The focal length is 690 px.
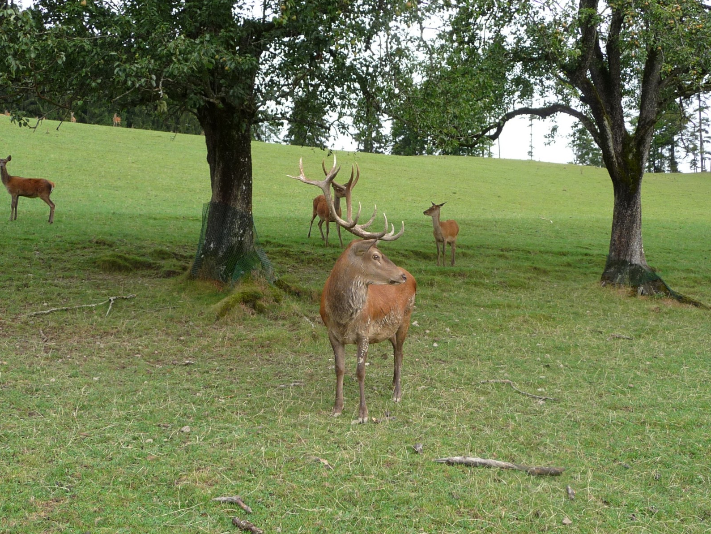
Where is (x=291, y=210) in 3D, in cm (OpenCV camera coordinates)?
(-253, -220, 2737)

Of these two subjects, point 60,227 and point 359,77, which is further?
point 60,227

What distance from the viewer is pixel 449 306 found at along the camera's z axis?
12634 millimetres

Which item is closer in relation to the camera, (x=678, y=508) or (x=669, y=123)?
(x=678, y=508)

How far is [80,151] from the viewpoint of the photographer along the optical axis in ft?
119

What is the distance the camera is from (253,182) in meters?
35.2

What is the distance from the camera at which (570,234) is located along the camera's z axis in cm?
2580

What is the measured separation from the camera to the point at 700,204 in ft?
133

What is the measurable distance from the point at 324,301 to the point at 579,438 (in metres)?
2.72

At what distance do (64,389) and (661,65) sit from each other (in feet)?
40.5

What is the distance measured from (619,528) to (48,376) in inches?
233

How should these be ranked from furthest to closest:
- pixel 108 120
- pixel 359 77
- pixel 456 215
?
pixel 108 120 → pixel 456 215 → pixel 359 77

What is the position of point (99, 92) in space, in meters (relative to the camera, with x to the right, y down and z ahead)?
(-3.86, -2.62, 10.66)

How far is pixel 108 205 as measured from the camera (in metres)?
23.7

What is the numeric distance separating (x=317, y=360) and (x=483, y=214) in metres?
23.0

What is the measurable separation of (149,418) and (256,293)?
489cm

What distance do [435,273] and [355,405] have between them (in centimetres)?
917

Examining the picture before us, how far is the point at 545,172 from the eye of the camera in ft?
166

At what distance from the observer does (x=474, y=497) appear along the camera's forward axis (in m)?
4.81

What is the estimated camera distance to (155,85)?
30.8 feet

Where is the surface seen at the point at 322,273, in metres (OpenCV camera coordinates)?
(-0.71, 0.15, 14.83)

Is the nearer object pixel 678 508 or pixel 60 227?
pixel 678 508

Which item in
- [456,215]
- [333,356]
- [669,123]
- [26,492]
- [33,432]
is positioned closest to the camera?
[26,492]
